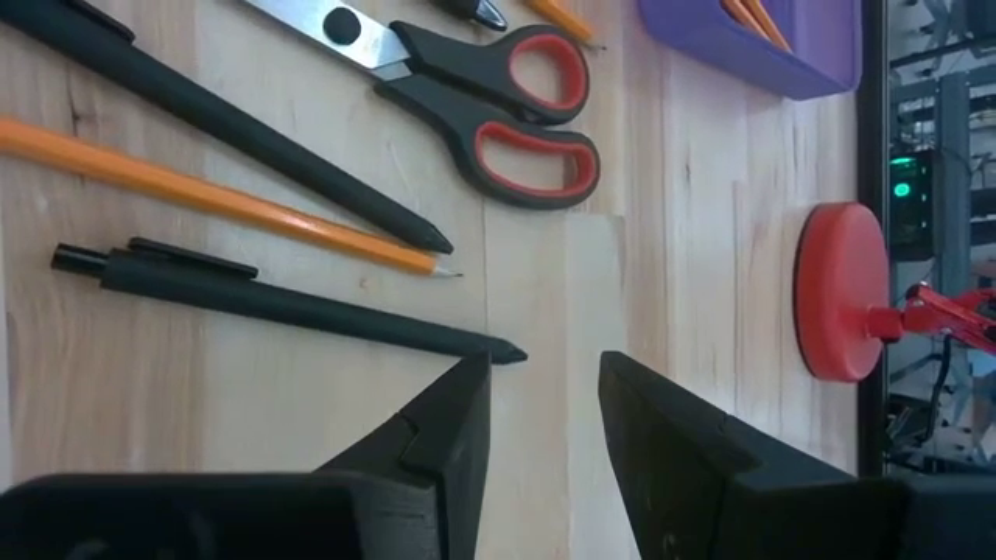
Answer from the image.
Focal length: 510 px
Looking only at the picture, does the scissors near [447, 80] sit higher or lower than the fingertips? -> Higher
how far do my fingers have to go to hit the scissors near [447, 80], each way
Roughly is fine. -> Left by 30mm; up by 61mm; forward by 94mm
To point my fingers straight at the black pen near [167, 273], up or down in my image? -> Up
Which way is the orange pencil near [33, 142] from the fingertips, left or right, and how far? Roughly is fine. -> Left by 113mm
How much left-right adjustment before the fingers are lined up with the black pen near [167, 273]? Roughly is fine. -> Left by 93mm
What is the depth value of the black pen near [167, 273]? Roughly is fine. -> Approximately 123mm
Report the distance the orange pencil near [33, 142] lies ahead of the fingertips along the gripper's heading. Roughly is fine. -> Approximately 18mm
